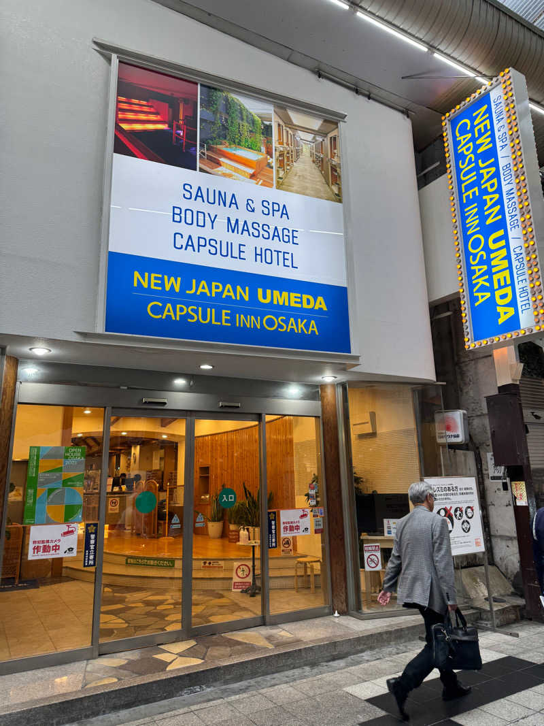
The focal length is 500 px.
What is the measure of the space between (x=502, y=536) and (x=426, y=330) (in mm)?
3261

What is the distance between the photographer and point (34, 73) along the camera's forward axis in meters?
4.64

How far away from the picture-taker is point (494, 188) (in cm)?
574

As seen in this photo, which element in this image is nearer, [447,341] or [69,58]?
[69,58]

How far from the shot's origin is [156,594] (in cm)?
525

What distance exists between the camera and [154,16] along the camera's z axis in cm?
538

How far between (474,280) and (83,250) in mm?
4270

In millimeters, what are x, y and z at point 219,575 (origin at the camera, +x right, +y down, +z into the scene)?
(-590, 2374, 5609)

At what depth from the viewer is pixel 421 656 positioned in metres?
3.62

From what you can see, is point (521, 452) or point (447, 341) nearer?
point (521, 452)

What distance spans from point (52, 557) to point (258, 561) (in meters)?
2.27

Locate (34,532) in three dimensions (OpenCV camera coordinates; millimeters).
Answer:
(-2233, 1591, 4711)

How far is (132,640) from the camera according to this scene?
4.98 m

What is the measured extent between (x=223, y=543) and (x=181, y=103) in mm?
4819

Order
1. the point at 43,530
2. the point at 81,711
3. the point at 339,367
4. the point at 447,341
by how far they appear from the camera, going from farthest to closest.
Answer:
1. the point at 447,341
2. the point at 339,367
3. the point at 43,530
4. the point at 81,711

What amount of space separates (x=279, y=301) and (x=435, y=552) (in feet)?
9.42

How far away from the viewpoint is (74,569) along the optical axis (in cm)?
484

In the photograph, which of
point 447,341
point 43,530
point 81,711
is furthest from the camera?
point 447,341

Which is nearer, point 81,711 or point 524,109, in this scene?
point 81,711

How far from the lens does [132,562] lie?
520 cm

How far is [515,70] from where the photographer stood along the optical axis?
5863mm

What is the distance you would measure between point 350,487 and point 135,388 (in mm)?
2902

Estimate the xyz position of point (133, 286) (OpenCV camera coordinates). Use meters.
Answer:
(-1.29, -0.72, 4.68)
